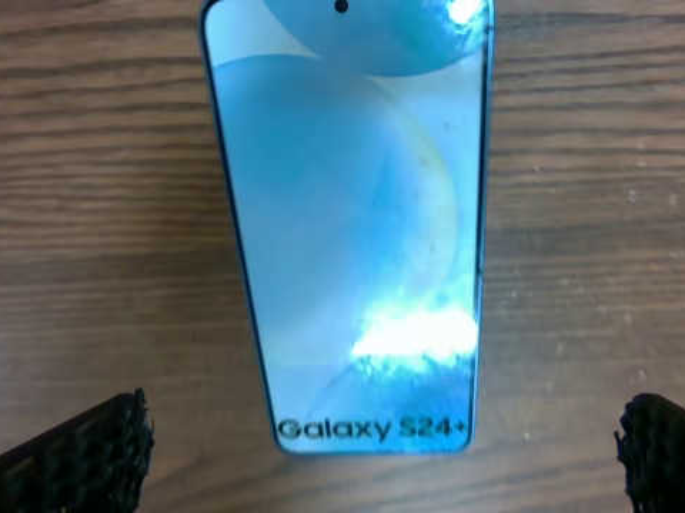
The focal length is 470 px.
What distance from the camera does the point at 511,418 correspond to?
0.575 ft

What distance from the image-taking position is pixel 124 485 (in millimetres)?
88

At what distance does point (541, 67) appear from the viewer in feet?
0.411

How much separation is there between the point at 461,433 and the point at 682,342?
8.6 centimetres

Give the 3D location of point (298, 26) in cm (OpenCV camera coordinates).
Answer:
(-1.1, -5.8, 11.8)

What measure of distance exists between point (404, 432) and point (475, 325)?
0.168 feet

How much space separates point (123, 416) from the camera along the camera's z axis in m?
0.087

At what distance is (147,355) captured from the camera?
0.177 m

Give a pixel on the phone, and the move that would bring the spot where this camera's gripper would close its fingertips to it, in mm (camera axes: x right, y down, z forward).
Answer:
[350,214], offset (-3, -46, 42)

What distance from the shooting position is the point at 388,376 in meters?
0.159

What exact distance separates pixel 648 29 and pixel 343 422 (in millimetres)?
156

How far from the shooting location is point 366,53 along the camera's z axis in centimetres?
11.9

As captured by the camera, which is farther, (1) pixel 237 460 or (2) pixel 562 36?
(1) pixel 237 460

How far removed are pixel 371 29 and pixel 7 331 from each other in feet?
0.547

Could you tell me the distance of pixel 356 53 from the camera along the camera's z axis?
119 mm

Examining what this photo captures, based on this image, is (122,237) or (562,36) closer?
(562,36)

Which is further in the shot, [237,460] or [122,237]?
[237,460]

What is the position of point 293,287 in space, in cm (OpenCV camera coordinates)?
(-1.5, 1.0, 14.9)
